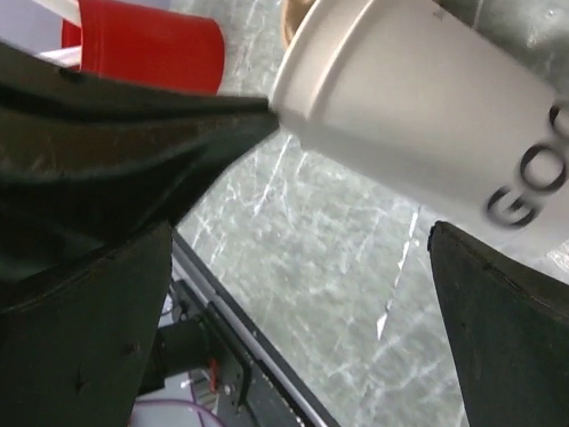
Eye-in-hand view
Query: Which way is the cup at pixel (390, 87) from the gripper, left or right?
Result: Right, judging by the image.
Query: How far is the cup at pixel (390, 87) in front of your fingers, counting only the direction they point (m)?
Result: Approx. 0.048 m.
